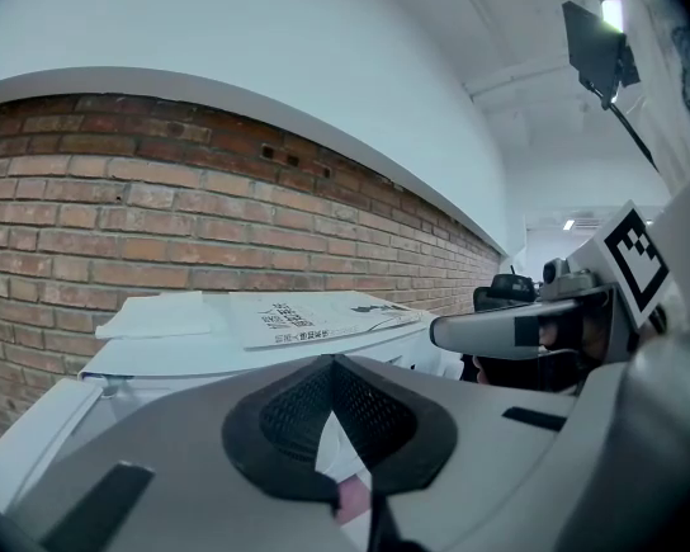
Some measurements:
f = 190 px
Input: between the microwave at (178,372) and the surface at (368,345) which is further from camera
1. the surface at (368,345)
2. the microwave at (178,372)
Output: 1
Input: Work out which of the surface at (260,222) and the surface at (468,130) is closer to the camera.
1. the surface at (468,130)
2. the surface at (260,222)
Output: 2
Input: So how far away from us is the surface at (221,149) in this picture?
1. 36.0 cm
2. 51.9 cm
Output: 1
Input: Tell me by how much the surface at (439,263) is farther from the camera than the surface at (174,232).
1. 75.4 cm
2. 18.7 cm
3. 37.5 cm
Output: 1
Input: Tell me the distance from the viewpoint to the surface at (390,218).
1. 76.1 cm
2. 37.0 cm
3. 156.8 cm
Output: 1
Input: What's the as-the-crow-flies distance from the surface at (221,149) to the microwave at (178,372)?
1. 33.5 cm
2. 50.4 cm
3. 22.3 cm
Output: 2
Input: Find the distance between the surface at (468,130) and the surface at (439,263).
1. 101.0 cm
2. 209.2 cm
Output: 1
